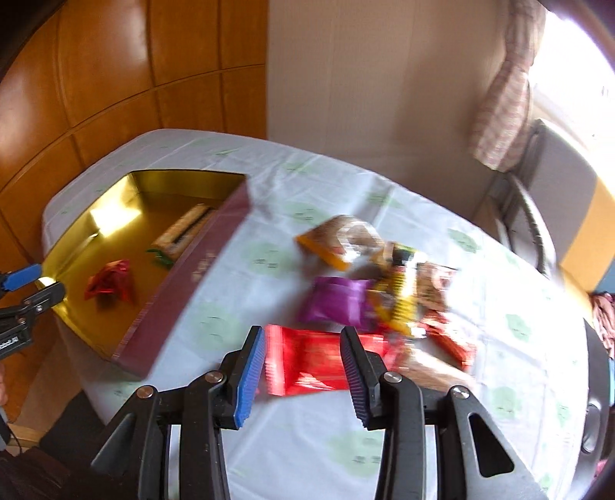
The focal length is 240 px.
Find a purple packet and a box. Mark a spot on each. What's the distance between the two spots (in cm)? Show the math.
Purple packet: pixel (336, 299), depth ≈ 20.4 cm
Box: pixel (137, 209), depth ≈ 33.2 cm
Difference across the image ≈ 34.4 cm
Depth difference = 33.2 - 20.4 = 12.8 cm
Distance = sqrt(difference across the image^2 + depth difference^2) = sqrt(34.4^2 + 12.8^2) = 36.7 cm
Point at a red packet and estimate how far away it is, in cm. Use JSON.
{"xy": [304, 360], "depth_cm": 18.3}
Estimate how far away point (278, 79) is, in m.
1.08
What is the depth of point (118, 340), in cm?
19.0
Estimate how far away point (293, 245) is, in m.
0.28
